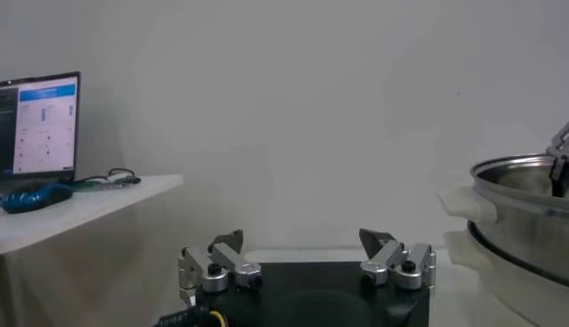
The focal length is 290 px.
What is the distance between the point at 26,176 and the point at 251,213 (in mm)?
523

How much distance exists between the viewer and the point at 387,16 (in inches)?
22.98

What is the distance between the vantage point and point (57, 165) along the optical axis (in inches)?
25.59

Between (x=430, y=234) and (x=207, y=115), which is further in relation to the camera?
(x=207, y=115)

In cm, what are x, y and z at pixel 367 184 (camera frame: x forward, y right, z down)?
(64.7, 17.8, 4.0)

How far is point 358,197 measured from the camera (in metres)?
0.657

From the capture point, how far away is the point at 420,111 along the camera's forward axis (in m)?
0.600

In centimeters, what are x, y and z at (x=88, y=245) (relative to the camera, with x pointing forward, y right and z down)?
(83.5, -57.4, 22.9)

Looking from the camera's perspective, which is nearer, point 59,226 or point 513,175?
point 59,226

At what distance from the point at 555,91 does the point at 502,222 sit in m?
0.431

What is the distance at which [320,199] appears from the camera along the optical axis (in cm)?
67.6

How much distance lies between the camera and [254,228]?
722 mm

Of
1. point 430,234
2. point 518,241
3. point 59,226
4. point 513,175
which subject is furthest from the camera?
point 430,234

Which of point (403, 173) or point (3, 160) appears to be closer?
point (403, 173)

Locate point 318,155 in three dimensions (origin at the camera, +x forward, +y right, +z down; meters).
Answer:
(0.659, 0.071, -0.023)

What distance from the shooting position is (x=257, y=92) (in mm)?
666

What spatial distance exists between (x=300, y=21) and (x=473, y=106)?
39.5cm

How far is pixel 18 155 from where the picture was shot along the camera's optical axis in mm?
680

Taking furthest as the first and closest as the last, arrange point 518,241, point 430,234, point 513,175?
point 430,234 → point 513,175 → point 518,241

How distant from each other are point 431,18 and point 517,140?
0.296m

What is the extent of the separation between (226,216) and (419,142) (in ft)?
1.574

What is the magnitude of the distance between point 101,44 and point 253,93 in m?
0.424

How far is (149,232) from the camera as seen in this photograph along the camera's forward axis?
2.577 feet
